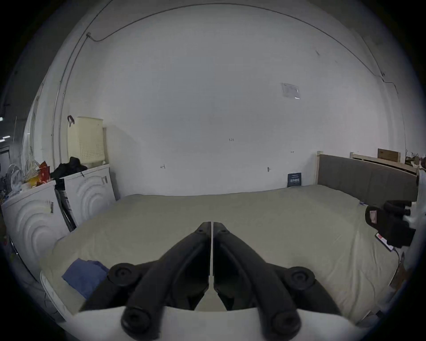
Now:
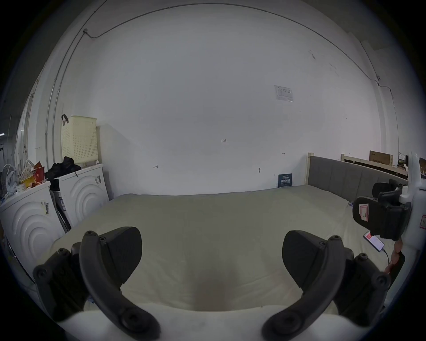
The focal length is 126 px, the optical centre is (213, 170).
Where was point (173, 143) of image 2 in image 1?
[180, 142]
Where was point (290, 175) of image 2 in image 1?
[300, 174]
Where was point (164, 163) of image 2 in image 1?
[171, 163]
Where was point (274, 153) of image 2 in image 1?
[283, 152]
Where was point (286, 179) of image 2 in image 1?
[296, 178]
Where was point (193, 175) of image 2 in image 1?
[201, 175]
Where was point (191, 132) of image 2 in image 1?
[198, 131]
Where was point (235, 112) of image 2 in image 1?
[242, 110]
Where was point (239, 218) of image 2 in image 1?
[248, 219]
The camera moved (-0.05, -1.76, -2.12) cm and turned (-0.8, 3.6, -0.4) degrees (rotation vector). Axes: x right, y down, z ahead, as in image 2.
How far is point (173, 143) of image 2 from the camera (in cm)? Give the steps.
Match in image 1: (180, 142)
Lens distortion: small
Corrected for the turn = (180, 142) rotated by (0.8, -3.6, 0.4) degrees = (171, 139)
Shift in y = 139 - 143 = -4 px, too small to triangulate
Estimated depth ≈ 105.4 cm
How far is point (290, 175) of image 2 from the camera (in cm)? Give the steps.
Match in image 1: (300, 174)
Lens distortion: too large to triangulate
Estimated depth ≈ 117.1 cm
